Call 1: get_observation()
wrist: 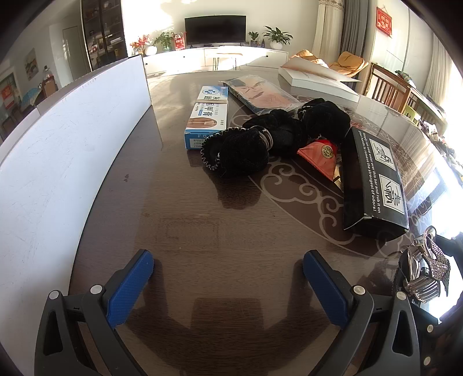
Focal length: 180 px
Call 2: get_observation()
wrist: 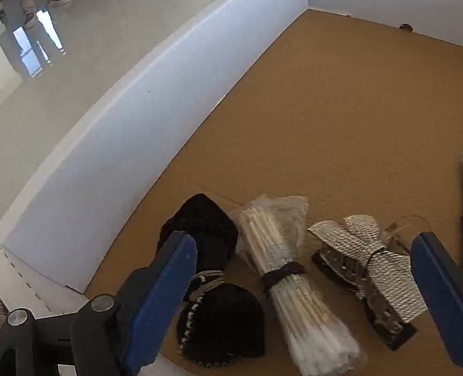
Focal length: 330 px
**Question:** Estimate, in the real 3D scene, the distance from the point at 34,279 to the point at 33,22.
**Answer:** 291.0 centimetres

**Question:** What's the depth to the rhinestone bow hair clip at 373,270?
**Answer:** 16.0 centimetres

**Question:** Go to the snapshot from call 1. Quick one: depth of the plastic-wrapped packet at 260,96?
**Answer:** 25.2 centimetres

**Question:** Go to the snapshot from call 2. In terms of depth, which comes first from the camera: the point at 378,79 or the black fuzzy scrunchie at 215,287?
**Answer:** the black fuzzy scrunchie at 215,287

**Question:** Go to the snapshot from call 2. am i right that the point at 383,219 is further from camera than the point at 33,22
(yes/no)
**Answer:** no

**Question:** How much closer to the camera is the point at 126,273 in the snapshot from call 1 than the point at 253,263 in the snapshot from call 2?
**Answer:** 12.6 centimetres

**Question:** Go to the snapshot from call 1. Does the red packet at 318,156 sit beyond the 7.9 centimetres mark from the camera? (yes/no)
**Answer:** yes

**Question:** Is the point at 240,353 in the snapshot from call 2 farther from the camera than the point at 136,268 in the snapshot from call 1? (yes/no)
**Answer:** yes

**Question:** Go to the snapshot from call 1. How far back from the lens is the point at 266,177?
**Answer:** 16.5 centimetres

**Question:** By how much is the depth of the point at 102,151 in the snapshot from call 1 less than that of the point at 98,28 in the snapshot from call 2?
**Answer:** 161.3 centimetres

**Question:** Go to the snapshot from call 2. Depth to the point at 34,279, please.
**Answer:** 17.4 centimetres

